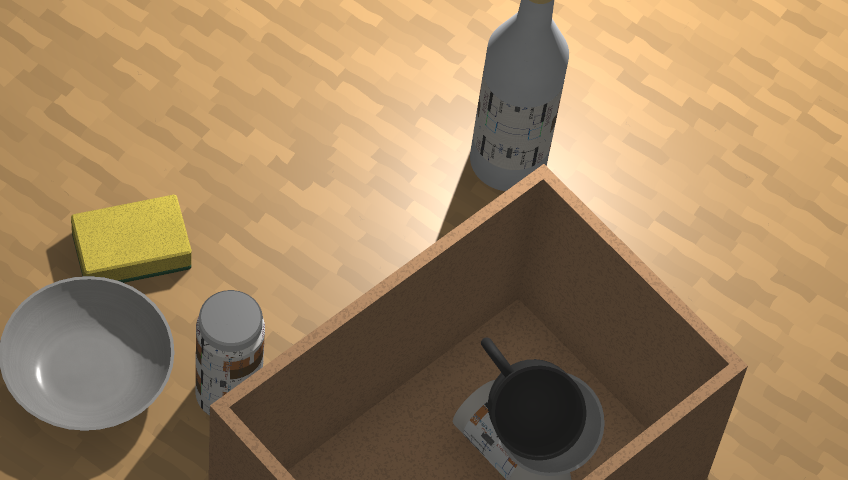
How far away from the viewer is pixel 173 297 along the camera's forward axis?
2.71 m

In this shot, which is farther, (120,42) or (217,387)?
(120,42)

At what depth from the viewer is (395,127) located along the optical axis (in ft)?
9.27

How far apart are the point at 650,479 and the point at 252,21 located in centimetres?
66.9

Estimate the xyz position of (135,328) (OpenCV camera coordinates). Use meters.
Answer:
(-0.268, 0.082, 2.677)

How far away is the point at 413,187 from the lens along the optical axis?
2.79 m

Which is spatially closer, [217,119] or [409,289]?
[409,289]

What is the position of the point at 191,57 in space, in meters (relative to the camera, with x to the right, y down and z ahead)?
(-0.229, -0.180, 2.850)

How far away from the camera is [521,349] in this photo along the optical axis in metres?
2.71

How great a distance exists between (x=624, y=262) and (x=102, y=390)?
1.654 ft

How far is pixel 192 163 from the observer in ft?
9.15

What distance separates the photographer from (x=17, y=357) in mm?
2647

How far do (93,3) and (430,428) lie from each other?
1.871 feet

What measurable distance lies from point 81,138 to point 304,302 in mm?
279

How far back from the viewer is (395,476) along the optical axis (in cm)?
263.2

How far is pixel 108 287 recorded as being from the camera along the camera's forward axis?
267.6 centimetres
